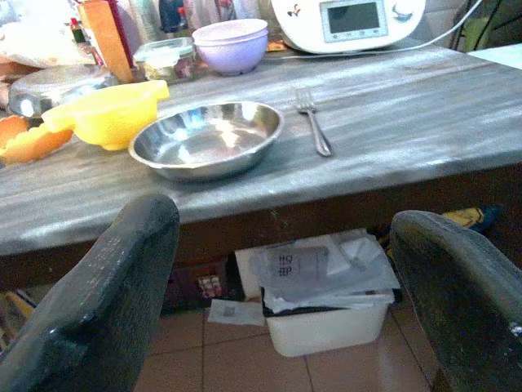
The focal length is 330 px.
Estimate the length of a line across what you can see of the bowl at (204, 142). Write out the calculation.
Physical size ≈ 14.5 cm
Endpoints: (131, 155), (281, 130)
Size in the image = √((281 - 131)² + (155 - 130)²) = 152 px
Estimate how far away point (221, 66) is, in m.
0.600
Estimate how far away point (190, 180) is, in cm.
29.9
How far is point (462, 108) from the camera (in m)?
0.381
